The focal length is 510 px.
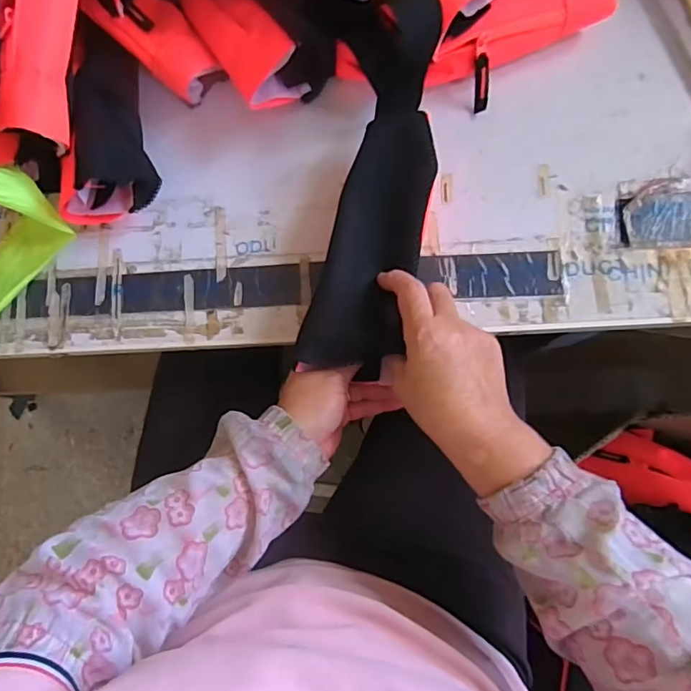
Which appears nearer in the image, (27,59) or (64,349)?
(27,59)

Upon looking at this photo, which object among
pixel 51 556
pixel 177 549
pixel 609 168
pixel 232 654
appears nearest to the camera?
pixel 232 654

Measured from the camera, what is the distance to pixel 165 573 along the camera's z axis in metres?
0.326

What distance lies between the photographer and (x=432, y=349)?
0.371 m

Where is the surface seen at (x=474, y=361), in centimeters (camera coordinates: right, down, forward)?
(8.7, 1.2, 37.9)

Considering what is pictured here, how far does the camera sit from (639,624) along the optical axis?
314 mm

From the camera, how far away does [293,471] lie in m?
0.382

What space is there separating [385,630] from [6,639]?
239mm

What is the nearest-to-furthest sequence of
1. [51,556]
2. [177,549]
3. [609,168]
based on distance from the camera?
[51,556] → [177,549] → [609,168]

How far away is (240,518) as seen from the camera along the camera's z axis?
0.367m

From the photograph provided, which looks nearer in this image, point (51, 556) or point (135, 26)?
point (51, 556)

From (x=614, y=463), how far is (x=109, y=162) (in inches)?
29.47

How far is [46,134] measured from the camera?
15.56 inches

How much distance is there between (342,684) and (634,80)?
20.88 inches

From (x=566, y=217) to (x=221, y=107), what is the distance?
0.331 m

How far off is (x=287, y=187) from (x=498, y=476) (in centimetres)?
31.1

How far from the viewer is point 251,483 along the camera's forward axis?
0.367 metres

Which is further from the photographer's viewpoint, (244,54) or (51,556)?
(244,54)

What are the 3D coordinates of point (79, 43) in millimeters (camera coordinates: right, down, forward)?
(-250, -282, 459)

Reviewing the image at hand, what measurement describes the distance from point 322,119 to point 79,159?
0.223m

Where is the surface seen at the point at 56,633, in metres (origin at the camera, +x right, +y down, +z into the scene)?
(-0.166, 0.166, 0.268)

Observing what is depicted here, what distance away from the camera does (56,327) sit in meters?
0.460

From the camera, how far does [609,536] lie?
32.4cm
